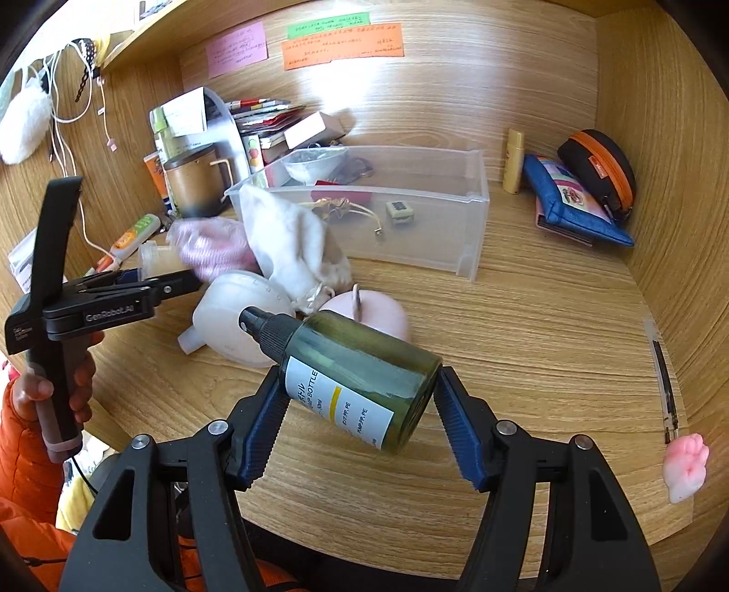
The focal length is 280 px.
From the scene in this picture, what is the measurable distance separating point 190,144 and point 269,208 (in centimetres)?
38.2

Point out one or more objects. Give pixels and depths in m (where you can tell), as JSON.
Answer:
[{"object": "pink paw charm", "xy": [683, 464]}, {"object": "dark green spray bottle", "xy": [350, 378], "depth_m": 0.090}, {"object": "clear plastic bin", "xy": [397, 204]}, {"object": "black-orange case", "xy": [601, 168]}, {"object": "blue pouch", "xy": [573, 204], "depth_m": 0.226}, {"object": "white jar", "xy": [233, 324]}]

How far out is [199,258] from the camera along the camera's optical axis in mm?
186

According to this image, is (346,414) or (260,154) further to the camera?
(260,154)

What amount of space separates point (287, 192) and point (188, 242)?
98 mm

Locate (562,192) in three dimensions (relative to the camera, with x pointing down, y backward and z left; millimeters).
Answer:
(-122, -233, -223)

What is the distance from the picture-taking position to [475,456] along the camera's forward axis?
65mm

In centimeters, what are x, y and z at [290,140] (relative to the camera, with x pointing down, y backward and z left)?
(-25.9, -38.5, 11.1)

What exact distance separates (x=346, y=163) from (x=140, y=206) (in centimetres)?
41.2

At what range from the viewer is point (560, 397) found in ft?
0.469

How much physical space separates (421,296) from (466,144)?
31.8 cm

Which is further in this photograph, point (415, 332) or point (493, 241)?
point (493, 241)

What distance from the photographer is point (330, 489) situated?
0.408ft

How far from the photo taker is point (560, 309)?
0.645 feet

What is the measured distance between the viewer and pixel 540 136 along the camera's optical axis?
319 mm

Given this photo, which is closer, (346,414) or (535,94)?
(346,414)

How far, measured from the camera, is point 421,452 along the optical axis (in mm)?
136

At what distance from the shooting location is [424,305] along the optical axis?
0.711 ft
